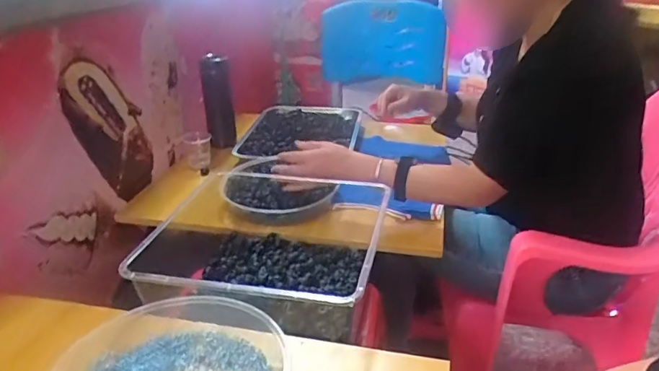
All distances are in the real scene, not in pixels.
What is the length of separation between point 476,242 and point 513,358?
0.529 m

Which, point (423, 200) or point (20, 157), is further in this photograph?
point (423, 200)

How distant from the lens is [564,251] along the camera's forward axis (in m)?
0.805

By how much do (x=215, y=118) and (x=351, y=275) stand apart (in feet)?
1.970

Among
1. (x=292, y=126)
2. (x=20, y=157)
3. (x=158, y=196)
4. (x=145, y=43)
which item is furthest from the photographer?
(x=292, y=126)

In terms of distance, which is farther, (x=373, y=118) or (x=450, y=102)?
(x=373, y=118)

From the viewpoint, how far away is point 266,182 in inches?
35.39

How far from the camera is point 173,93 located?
1.080m

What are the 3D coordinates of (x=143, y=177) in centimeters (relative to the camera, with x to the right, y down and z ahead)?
(-36.6, -1.5, 97.7)

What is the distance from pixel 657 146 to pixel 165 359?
1031mm

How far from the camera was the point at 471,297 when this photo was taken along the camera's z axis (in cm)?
96.0

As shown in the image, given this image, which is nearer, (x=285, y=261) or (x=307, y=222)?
(x=285, y=261)

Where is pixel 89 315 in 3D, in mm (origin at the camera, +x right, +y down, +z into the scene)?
(-293, 158, 605)

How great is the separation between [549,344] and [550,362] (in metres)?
0.052

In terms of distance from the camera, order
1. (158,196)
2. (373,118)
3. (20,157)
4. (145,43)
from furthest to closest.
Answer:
(373,118) → (158,196) → (145,43) → (20,157)

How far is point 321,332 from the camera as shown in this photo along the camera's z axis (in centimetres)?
62.8

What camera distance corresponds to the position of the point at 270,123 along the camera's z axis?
1.171 m

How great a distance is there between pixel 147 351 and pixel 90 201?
41.0 centimetres

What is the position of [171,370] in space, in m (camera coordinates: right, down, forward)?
(-0.166, 0.194, 0.520)

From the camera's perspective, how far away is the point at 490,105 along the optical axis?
0.973m

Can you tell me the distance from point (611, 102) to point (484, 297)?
0.531m

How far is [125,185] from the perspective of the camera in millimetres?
927

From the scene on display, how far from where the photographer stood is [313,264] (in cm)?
76.1
